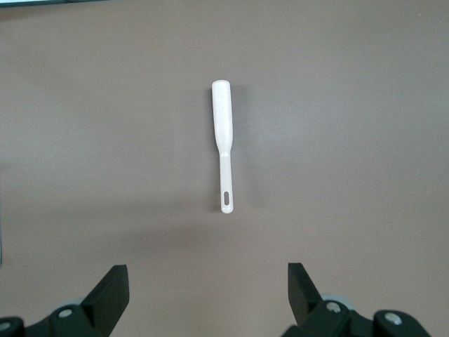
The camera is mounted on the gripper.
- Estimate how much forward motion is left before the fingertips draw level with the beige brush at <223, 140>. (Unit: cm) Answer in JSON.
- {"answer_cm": 41.5}
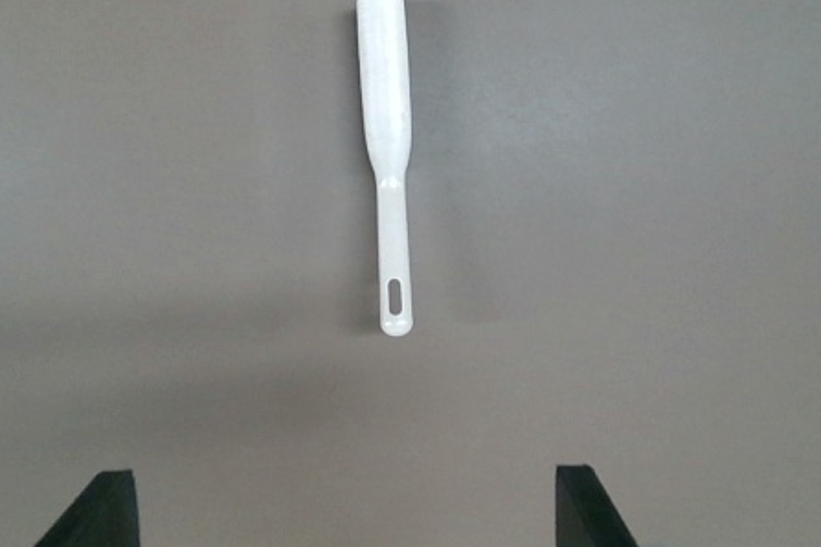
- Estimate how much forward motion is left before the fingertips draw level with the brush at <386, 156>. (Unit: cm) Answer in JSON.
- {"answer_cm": 41.6}
